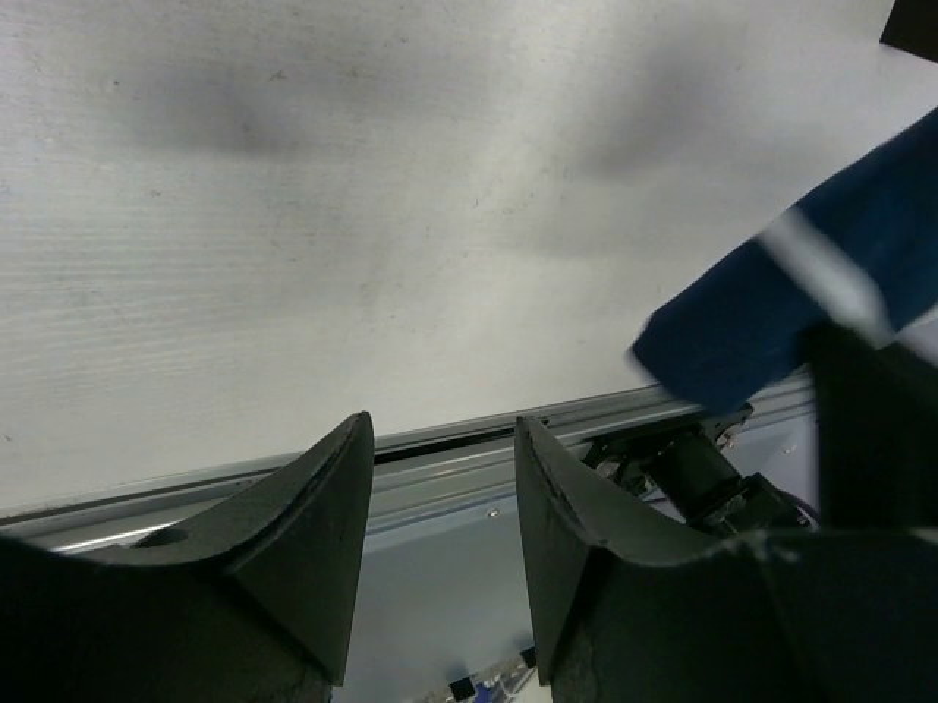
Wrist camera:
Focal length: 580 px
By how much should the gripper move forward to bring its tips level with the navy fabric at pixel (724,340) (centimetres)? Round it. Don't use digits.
Three centimetres.
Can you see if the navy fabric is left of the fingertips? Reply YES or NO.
NO.
